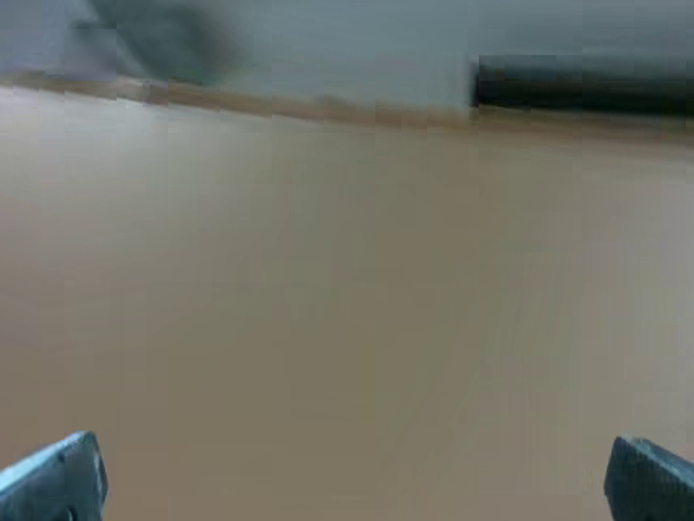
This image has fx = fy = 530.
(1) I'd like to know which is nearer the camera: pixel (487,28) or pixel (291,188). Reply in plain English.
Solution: The nearer to the camera, of pixel (487,28) and pixel (291,188), is pixel (291,188).
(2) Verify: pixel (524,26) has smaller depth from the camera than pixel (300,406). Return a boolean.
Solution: False
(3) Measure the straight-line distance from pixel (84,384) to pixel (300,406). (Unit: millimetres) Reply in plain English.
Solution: The actual distance between pixel (84,384) and pixel (300,406) is close to 290 mm.
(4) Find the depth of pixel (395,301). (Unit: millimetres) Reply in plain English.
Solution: Relative to the camera, pixel (395,301) sits at a depth of 654 mm.
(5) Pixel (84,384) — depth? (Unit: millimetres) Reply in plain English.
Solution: In camera coordinates, pixel (84,384) has a depth of 691 mm.
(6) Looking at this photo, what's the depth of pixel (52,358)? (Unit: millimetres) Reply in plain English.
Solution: The depth of pixel (52,358) is 710 mm.
